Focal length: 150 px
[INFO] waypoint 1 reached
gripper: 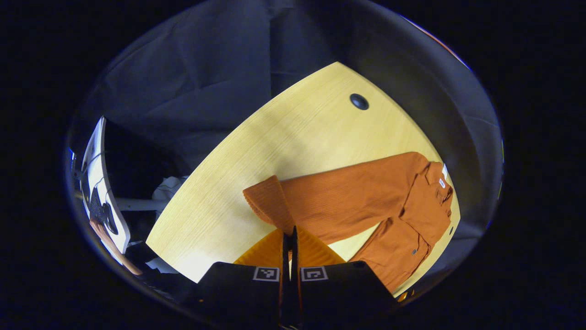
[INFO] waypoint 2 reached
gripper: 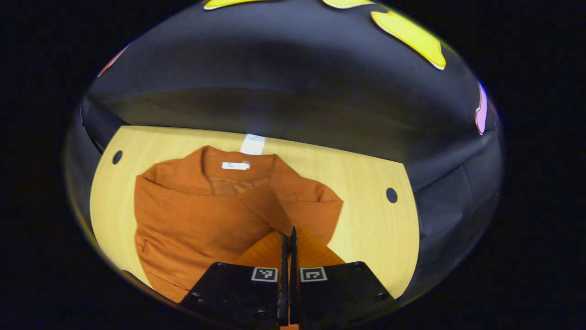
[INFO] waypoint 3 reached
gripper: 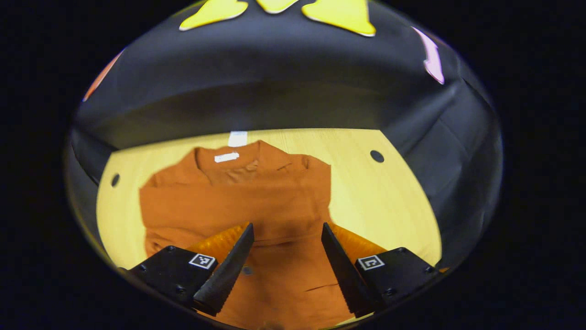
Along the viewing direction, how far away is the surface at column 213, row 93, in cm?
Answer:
24.3 centimeters
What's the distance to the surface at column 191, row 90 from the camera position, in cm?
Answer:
21.4 centimeters
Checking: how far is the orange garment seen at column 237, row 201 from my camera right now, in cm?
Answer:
24.2 centimeters
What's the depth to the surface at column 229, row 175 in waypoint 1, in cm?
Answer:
21.6 centimeters
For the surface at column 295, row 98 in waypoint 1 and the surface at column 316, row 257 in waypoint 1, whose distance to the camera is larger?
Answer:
the surface at column 295, row 98 in waypoint 1
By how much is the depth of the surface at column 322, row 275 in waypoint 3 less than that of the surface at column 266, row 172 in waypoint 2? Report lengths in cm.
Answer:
10.3 centimeters
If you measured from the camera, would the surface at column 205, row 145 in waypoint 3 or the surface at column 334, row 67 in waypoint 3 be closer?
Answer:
the surface at column 334, row 67 in waypoint 3
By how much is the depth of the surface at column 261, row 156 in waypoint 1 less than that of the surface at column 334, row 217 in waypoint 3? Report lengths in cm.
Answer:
3.8 centimeters
